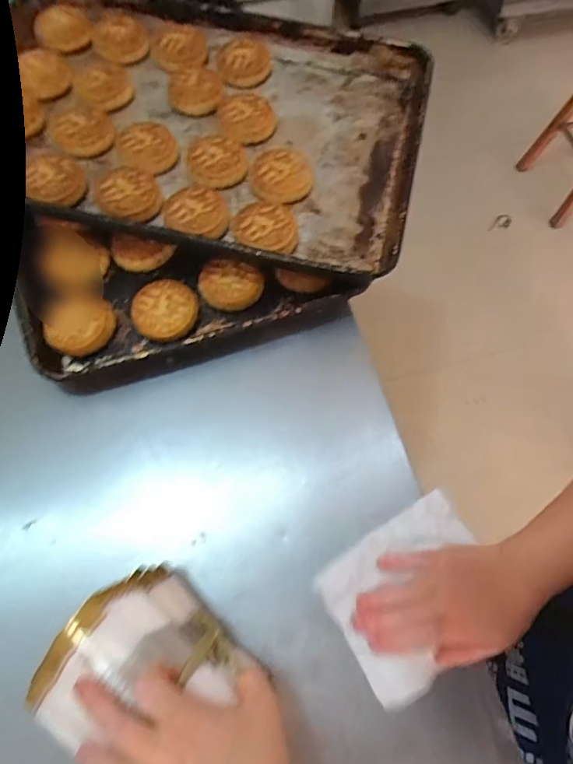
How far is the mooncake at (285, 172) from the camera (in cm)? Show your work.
Edges: (249, 175), (313, 175)
Real size ≈ 8.1 cm
Apparent size = 313 − 249 = 64 px
Focal length ≈ 470 px
Depth = focal length × real size / apparent size = 470 × 8.1 / 64 = 59.5 cm
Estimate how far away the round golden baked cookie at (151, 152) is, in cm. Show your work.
Edges: (115, 148), (179, 148)
Real size ≈ 8.3 cm
Apparent size = 179 − 115 = 64 px
Depth = focal length × real size / apparent size = 470 × 8.3 / 64 = 61.0 cm
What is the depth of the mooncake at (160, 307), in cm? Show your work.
Edges: (130, 310), (199, 310)
Real size ≈ 8.2 cm
Apparent size = 199 − 130 = 69 px
Depth = focal length × real size / apparent size = 470 × 8.2 / 69 = 55.9 cm
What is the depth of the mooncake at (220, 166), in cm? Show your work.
Edges: (186, 163), (248, 163)
Real size ≈ 7.8 cm
Apparent size = 248 − 186 = 62 px
Depth = focal length × real size / apparent size = 470 × 7.8 / 62 = 59.1 cm
